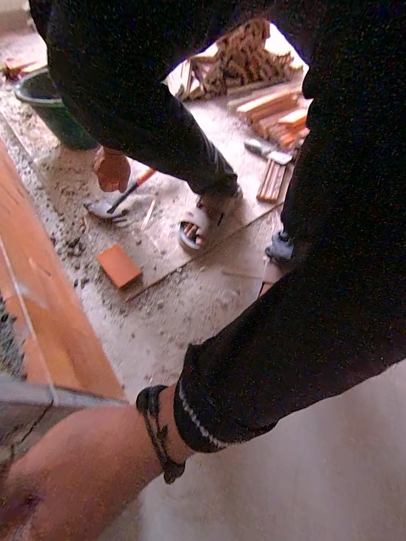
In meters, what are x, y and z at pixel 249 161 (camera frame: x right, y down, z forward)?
(0.156, -0.365, 0.778)

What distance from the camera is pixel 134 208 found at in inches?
26.16

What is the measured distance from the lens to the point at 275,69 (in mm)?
1008

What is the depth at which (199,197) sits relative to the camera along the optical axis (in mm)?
605

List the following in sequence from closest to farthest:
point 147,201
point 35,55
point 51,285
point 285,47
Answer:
1. point 51,285
2. point 147,201
3. point 285,47
4. point 35,55

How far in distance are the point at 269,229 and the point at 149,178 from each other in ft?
1.283

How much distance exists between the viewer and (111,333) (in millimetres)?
481

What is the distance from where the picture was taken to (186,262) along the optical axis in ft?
1.854

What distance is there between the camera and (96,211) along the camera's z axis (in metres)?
0.635

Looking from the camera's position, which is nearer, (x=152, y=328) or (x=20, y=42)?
(x=152, y=328)

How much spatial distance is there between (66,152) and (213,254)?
0.639 metres

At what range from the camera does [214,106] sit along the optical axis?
1010 mm

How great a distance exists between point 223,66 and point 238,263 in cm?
91.7

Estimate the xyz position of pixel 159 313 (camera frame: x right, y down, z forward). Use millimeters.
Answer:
(-93, 92, 501)

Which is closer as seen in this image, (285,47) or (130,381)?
(130,381)

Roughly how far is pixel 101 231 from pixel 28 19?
1.906 metres

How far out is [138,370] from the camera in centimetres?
44.1

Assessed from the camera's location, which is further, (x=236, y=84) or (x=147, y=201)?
(x=236, y=84)

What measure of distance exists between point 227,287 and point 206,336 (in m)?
0.122

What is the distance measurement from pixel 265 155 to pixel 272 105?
0.218 meters

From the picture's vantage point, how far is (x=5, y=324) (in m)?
0.239

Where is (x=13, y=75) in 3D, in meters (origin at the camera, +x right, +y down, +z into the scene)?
(-0.907, -0.934, 1.109)

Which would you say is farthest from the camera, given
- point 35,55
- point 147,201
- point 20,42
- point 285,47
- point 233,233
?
point 20,42
